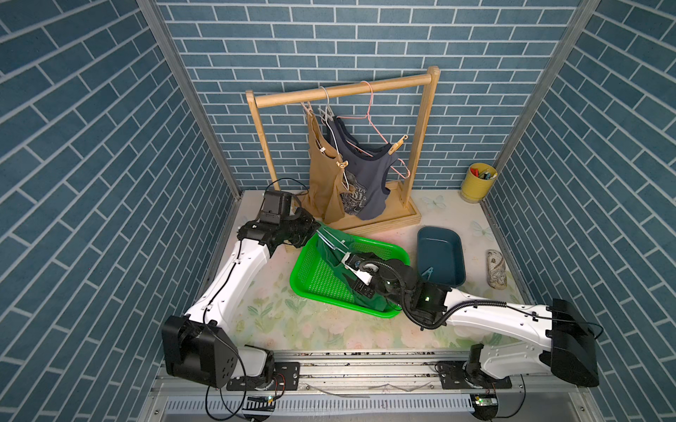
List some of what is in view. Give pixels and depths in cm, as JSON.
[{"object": "tan tank top", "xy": [324, 193], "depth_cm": 99.0}, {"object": "yellow pen cup", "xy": [479, 179], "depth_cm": 110.0}, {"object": "pink wire hanger", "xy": [352, 144], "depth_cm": 91.6}, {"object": "yellow clothespin", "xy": [396, 146], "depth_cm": 76.4}, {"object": "dark teal plastic tray", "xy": [440, 253], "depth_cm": 100.7}, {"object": "dark grey tank top", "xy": [365, 194], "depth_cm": 100.2}]
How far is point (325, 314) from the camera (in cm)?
86.7
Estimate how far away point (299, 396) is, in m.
0.724
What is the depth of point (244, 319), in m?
0.860
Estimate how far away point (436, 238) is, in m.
1.048
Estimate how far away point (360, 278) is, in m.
0.641
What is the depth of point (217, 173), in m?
1.116
